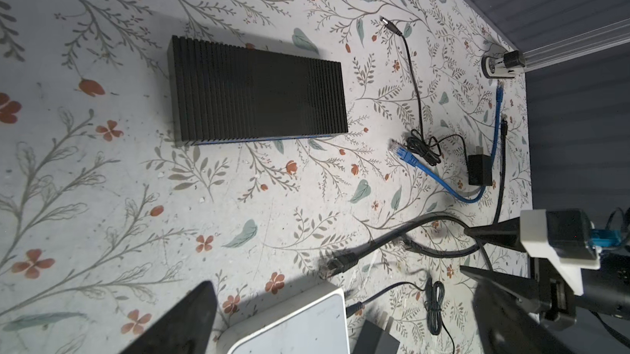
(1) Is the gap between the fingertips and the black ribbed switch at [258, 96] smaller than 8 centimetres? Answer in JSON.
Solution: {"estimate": false}
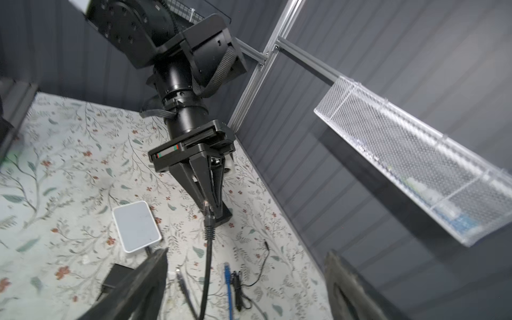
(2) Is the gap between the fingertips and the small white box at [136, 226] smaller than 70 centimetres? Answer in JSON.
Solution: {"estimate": true}
